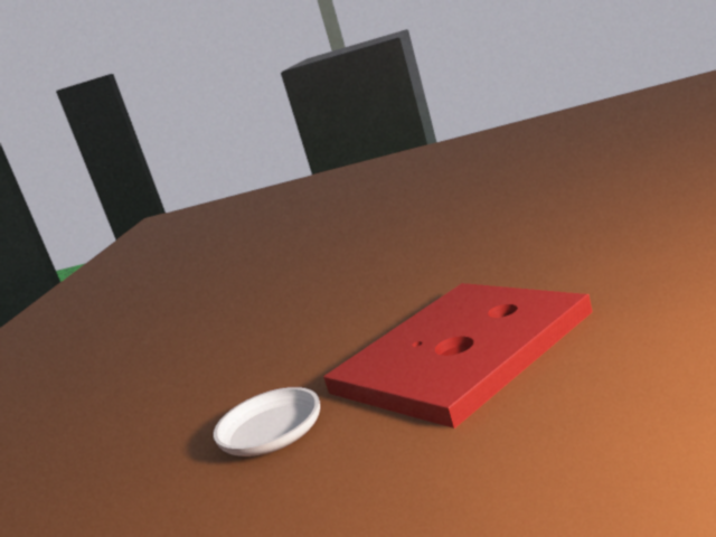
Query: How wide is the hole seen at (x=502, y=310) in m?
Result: 0.022
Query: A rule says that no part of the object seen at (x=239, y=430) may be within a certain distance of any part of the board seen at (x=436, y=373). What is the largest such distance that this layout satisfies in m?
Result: 0.016
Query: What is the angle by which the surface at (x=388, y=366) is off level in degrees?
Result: 0
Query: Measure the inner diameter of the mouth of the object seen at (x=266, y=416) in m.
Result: 0.069
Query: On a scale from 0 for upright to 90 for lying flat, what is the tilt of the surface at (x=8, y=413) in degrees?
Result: 90
